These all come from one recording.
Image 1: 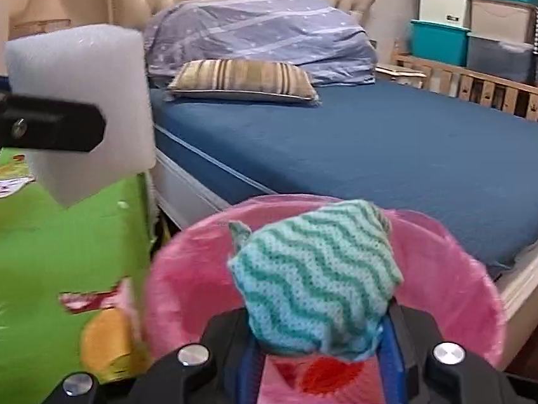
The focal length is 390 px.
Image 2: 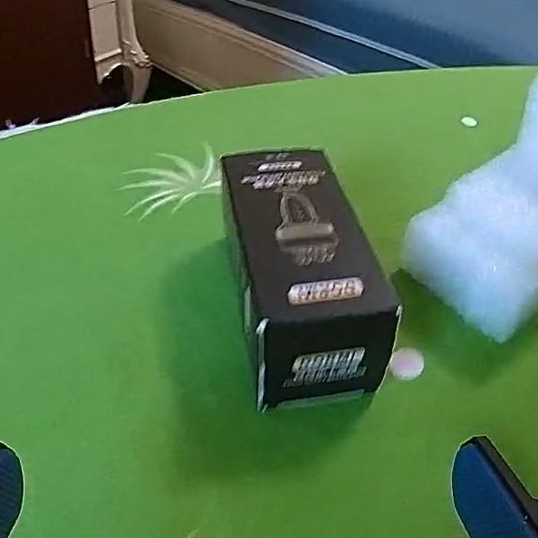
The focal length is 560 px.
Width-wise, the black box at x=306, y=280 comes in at 4.1 cm.
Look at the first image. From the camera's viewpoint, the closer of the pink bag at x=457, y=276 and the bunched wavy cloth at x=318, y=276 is the bunched wavy cloth.
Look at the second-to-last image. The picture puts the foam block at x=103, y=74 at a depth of 12.3 cm.
